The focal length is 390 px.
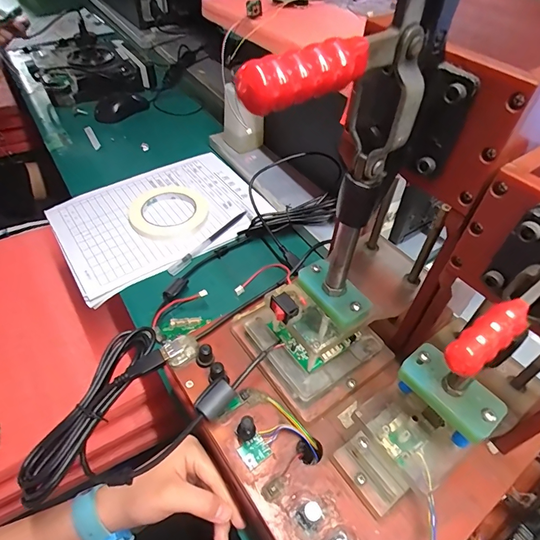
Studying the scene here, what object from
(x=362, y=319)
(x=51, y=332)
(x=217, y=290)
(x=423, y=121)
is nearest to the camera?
(x=423, y=121)

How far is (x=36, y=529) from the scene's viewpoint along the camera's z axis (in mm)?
317

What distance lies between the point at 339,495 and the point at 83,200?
51.8cm

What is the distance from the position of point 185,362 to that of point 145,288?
200 millimetres

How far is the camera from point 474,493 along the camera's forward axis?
0.283 m

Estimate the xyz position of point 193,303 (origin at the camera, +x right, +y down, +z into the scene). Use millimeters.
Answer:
(-93, 41, 466)

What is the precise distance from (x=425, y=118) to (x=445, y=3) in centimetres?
5.5

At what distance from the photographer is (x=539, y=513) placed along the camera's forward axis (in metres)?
0.290

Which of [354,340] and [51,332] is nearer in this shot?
[354,340]

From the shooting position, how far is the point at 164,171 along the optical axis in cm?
63.0

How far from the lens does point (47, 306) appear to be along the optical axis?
2.043ft

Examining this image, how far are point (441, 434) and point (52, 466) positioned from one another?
289mm

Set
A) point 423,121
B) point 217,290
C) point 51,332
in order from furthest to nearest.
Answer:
1. point 51,332
2. point 217,290
3. point 423,121

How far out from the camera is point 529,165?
20.2 centimetres

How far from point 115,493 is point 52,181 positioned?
0.970 m

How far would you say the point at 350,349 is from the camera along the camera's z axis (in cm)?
33.5

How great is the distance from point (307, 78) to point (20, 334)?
0.640 metres

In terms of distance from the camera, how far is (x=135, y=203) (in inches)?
22.10

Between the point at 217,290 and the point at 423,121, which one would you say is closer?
the point at 423,121

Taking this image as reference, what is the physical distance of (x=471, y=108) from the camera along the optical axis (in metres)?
0.198

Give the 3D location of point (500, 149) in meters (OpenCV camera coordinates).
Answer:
(0.118, -0.062, 0.197)

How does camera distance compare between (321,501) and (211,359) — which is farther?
(211,359)

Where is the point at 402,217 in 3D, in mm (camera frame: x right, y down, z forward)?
(172, -68, 500)
